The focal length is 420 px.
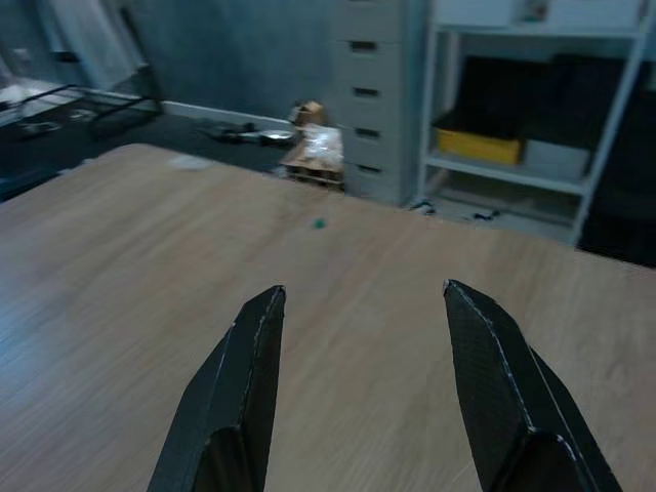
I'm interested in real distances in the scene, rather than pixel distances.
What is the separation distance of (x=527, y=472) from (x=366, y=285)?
266 mm

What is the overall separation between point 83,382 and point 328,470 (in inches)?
7.49

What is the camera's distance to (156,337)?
0.324 meters

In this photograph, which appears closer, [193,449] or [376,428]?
[193,449]

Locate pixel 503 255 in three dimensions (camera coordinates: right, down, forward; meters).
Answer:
(0.135, 0.008, 0.341)

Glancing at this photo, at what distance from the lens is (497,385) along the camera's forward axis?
77mm

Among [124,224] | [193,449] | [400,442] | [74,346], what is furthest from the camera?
[124,224]

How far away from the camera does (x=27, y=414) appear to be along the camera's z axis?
287 mm

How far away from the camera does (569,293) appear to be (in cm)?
30.7

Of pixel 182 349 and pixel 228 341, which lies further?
pixel 182 349

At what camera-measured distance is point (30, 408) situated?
29.0 centimetres

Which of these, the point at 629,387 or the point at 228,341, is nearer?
the point at 228,341

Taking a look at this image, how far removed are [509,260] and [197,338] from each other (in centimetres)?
24.9

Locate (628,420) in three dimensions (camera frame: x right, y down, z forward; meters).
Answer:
(0.164, 0.098, 0.239)

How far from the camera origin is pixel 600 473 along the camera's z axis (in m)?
0.064

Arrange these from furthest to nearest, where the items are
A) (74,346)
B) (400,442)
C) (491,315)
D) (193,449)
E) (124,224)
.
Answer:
(124,224)
(74,346)
(400,442)
(491,315)
(193,449)

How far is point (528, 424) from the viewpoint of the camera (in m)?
0.067

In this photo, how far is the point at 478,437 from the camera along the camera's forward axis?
83mm

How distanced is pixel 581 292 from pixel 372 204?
19.3cm

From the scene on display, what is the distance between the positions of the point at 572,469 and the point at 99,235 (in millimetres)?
484

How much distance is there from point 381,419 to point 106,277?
0.289m

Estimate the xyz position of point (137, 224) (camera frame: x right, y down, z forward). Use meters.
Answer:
(-0.213, -0.022, 0.458)

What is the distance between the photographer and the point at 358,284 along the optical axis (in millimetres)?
337
